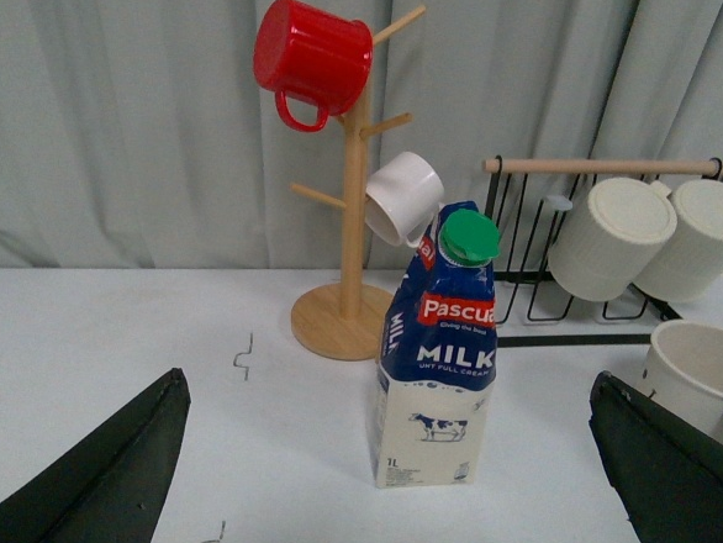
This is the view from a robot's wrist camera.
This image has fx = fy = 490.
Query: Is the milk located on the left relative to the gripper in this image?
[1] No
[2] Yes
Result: 1
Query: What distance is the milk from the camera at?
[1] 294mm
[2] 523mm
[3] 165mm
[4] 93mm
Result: 1
